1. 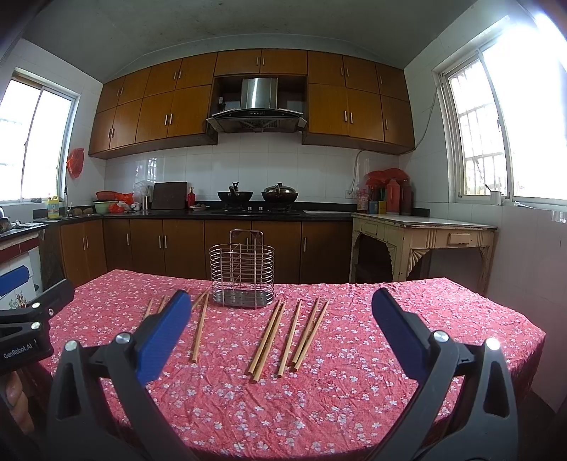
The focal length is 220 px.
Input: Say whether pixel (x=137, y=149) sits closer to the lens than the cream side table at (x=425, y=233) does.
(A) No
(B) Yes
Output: (A)
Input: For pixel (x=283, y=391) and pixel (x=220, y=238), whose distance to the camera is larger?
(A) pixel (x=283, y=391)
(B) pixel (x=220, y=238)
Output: (B)
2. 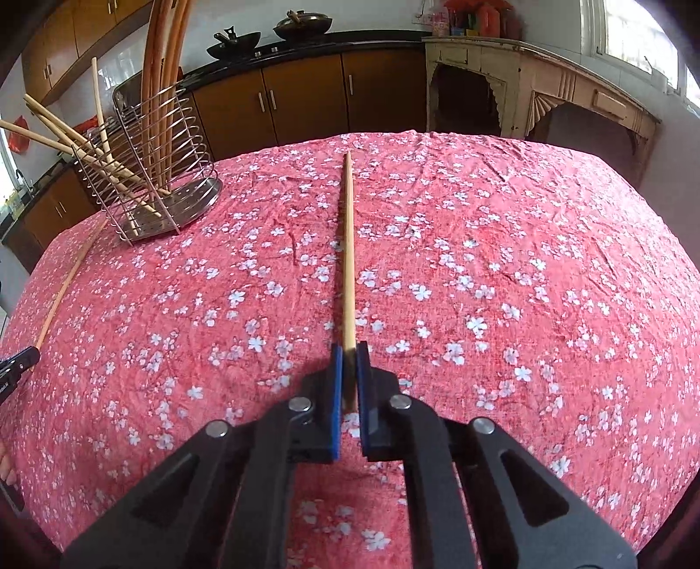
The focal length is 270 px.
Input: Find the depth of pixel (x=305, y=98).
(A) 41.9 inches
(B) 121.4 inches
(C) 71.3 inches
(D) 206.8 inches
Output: (A)
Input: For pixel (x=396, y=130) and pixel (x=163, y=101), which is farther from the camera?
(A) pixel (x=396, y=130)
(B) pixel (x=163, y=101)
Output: (A)
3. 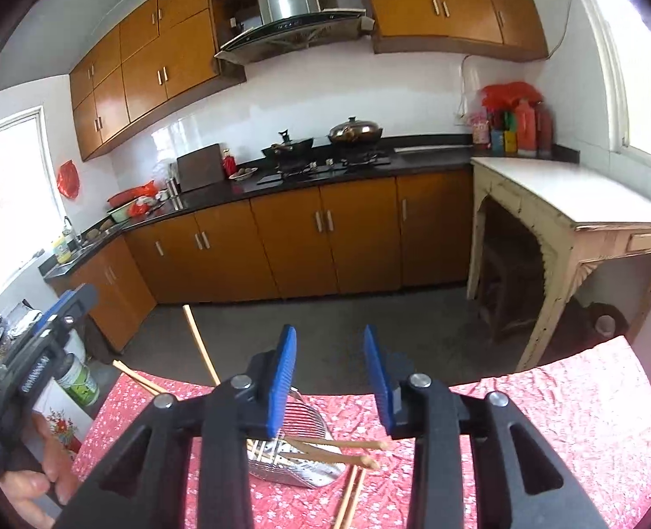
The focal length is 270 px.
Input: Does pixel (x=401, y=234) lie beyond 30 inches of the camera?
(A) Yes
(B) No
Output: (A)
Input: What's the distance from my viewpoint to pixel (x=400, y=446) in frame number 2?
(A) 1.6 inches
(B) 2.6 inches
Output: (B)
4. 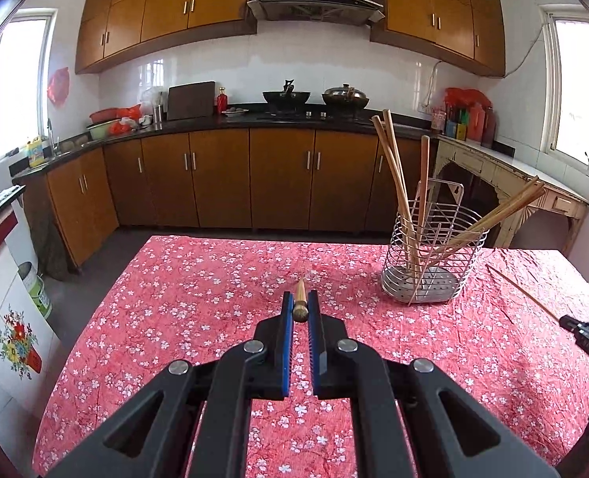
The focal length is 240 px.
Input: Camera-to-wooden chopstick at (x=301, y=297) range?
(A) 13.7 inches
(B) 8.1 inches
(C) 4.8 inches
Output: (C)
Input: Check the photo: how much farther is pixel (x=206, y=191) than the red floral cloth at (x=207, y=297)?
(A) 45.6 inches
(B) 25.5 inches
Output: (A)
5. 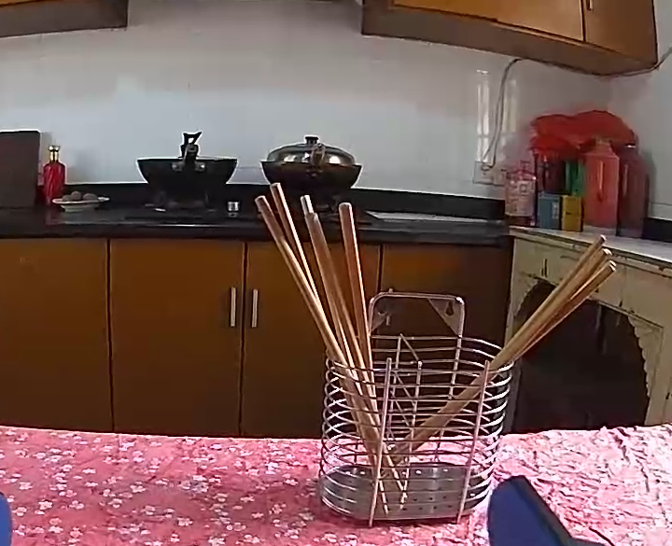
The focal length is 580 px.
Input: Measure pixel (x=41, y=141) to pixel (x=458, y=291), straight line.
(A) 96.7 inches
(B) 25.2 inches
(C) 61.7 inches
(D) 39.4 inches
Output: (C)
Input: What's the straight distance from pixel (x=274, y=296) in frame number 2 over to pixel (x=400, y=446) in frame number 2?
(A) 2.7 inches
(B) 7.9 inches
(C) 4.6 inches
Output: (C)
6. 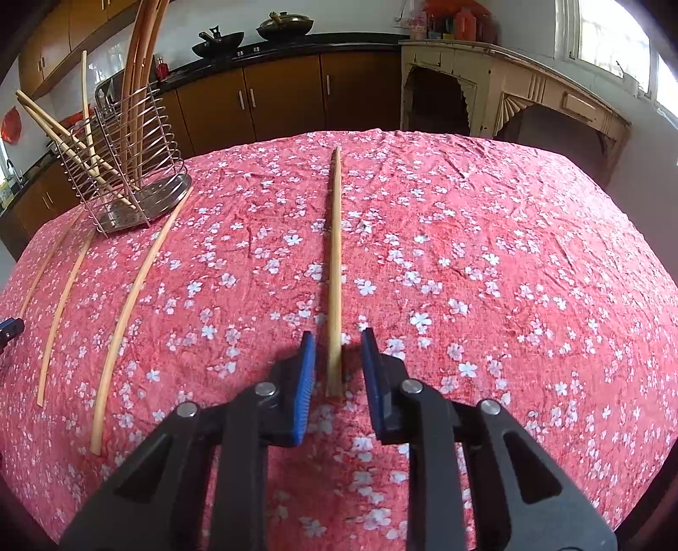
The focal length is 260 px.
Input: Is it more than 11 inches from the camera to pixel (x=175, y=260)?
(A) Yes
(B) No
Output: (B)
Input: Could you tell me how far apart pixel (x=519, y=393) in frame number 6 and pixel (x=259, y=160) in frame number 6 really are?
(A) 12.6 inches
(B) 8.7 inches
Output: (A)
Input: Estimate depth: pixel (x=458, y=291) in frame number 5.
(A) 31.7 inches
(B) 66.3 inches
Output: (B)
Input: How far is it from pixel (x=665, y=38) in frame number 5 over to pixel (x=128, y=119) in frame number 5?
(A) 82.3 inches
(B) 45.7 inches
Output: (A)
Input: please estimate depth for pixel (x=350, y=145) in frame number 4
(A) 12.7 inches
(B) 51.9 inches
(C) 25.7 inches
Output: (B)
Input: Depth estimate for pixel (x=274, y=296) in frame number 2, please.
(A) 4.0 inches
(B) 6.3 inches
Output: (B)
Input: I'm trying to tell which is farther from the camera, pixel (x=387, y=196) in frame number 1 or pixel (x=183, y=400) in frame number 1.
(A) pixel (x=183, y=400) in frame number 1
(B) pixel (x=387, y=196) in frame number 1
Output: (B)
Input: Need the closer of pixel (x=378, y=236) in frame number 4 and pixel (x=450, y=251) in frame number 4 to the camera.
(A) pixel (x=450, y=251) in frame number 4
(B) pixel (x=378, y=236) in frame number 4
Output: (A)
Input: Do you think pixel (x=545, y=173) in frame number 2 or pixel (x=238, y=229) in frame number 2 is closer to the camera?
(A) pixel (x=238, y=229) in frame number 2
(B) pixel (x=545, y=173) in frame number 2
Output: (A)
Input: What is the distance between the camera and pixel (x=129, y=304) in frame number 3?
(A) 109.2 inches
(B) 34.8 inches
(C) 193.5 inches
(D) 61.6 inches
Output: (D)
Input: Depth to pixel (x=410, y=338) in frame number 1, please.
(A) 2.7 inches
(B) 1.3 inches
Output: (A)
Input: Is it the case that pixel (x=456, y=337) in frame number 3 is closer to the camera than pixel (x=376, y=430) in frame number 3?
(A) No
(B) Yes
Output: (A)
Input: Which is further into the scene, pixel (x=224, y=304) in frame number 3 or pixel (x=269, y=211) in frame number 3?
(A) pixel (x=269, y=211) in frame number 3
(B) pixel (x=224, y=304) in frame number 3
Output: (B)
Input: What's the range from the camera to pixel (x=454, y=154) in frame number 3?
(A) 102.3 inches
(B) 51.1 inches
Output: (B)
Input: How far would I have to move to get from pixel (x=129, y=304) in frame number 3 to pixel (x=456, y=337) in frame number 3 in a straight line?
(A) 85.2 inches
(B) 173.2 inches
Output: (A)
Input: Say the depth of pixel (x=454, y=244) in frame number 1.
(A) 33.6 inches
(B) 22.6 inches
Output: (A)
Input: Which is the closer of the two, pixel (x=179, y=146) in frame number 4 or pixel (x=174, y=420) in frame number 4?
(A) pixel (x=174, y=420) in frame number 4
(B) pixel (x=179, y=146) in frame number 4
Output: (A)
